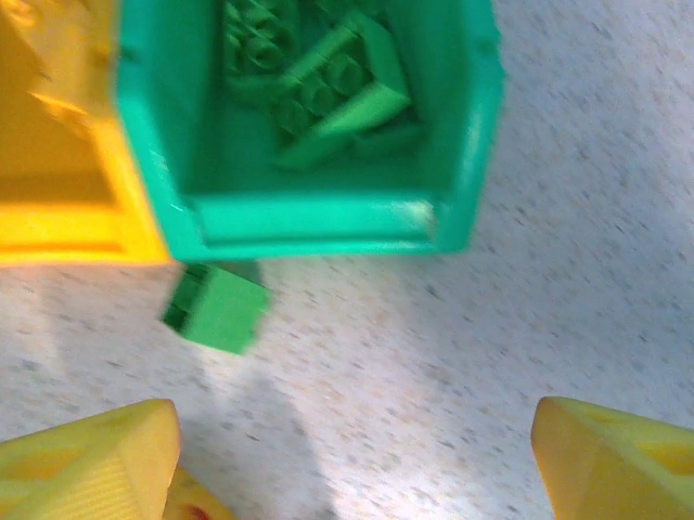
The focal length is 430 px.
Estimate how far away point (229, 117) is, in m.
0.21
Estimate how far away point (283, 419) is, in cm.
18.9
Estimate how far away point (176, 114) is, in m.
0.15
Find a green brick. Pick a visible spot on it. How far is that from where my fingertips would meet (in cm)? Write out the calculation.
Where the fingertips would meet: pixel (354, 421), depth ≈ 9.3 cm
Green brick: pixel (218, 306), depth ≈ 17.2 cm
Forward = object depth - fingertip depth = 17.2 - 9.3 = 7.9 cm
Right of the fingertips ≈ -5.4 cm
Down from the fingertips ≈ -1.8 cm
Total distance = sqrt(forward^2 + right^2 + down^2) = sqrt(7.9^2 + (-5.4)^2 + (-1.8)^2) = 9.7 cm
